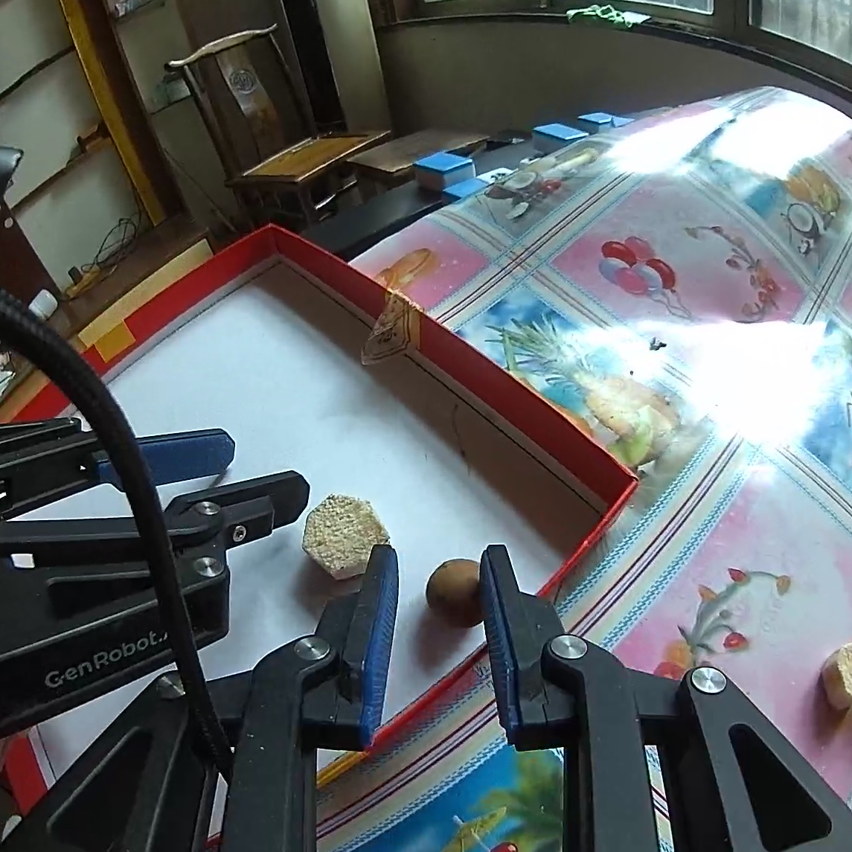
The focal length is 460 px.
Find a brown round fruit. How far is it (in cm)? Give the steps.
Pixel: (456, 591)
Edges: (451, 559), (455, 625)
Size in pixels = √((455 - 451)² + (625 - 559)²) = 66 px
Physical size ≈ 2.0 cm
Depth = focal length · physical size / size in pixels = 460 · 2.0 / 66 = 13.9 cm
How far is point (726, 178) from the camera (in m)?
0.228
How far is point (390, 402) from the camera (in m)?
0.196
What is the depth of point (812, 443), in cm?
16.0
